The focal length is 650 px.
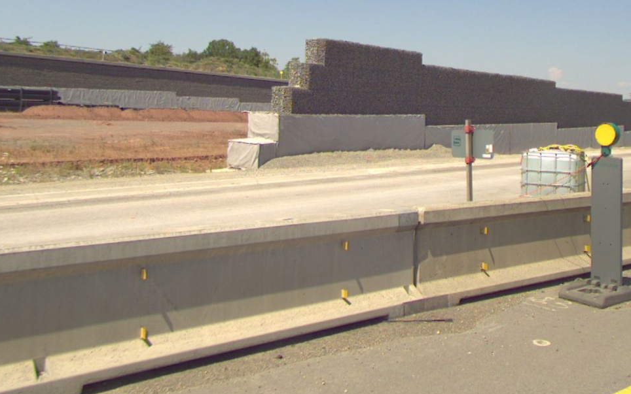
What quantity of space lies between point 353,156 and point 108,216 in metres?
16.4

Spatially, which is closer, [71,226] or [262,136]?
[71,226]

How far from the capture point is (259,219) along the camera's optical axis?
34.3 feet

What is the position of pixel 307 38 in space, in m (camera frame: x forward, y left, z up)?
(26.30, 0.32, 6.27)

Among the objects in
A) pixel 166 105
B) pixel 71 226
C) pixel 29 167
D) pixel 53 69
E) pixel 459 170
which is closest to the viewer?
pixel 71 226

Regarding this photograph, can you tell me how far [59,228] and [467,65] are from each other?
3026 cm

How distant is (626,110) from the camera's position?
63.4 m

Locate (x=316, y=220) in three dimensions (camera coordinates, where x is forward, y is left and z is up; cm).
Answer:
(1050, -2, -35)

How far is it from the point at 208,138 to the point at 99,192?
24.1 meters

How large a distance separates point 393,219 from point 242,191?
450 cm

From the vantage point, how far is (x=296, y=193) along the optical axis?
558 inches

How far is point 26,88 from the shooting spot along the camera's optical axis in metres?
53.6

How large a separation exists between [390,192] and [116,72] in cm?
5734

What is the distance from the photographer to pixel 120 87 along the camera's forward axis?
66.4m

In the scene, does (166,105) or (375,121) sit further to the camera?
(166,105)

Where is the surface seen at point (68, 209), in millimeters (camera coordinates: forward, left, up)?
(11009, 4115, -189)

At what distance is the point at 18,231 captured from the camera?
9.00 m

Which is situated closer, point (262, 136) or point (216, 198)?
point (216, 198)

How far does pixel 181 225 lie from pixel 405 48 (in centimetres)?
2279

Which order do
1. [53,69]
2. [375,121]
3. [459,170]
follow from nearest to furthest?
[459,170]
[375,121]
[53,69]

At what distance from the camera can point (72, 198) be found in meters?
12.5

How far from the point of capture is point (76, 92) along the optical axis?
6254 cm

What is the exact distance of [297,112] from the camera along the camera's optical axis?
80.6ft
